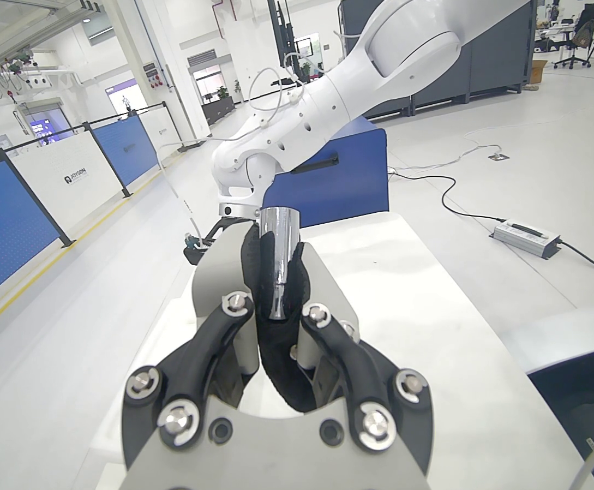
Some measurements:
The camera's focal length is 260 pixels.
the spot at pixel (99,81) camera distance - 551.6 centimetres
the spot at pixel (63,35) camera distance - 502.0 centimetres
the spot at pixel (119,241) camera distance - 253.3 centimetres
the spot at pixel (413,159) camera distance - 259.1 centimetres
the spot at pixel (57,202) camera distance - 278.7 centimetres
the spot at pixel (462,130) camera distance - 292.3 centimetres
